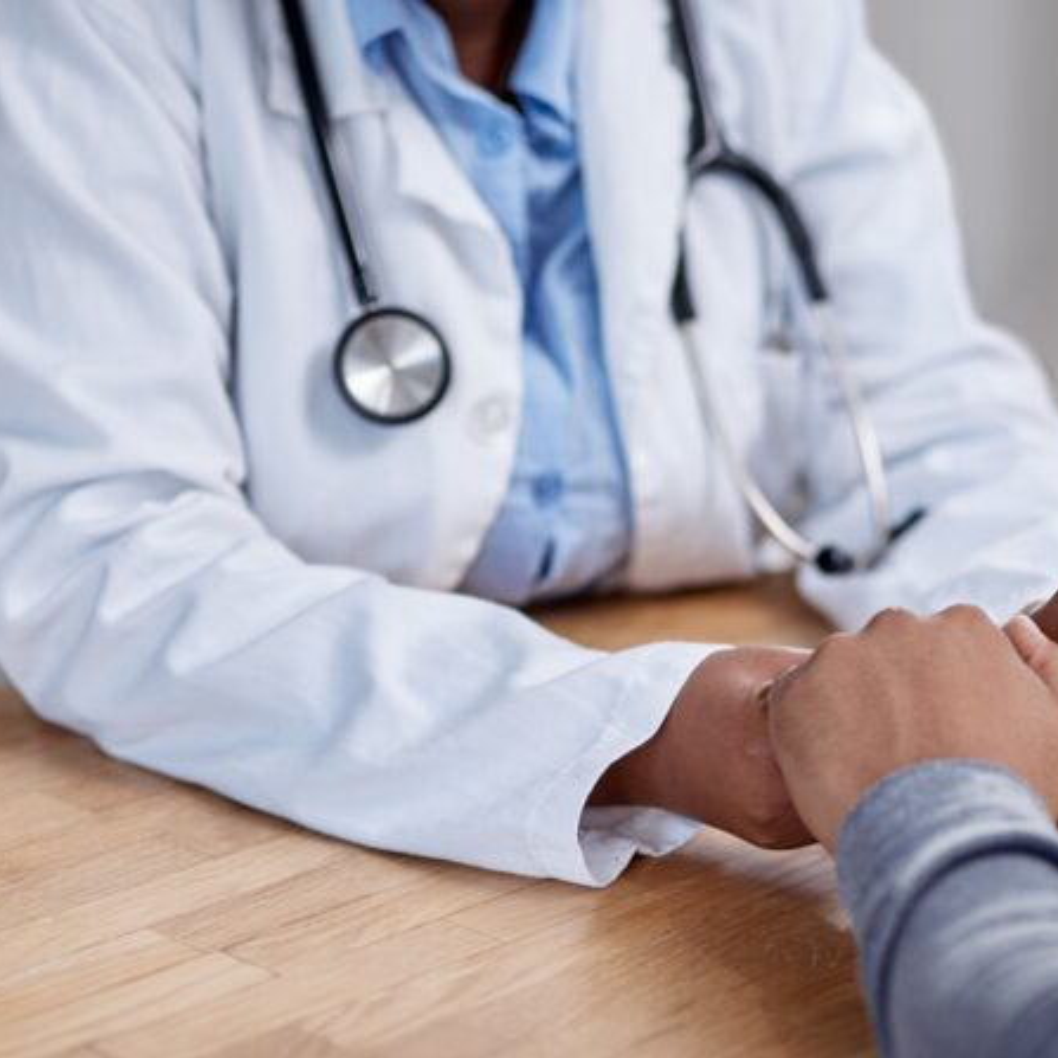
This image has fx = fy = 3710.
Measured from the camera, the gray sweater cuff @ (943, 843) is 1.09 meters away.
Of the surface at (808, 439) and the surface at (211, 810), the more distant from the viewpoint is the surface at (808, 439).
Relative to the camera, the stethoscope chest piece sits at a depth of 1.53 meters.
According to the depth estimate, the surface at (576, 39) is 1.63 meters from the camera.
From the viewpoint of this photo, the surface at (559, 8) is 1.61 meters away.
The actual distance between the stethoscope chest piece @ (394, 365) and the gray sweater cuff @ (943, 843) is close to 0.51 meters.
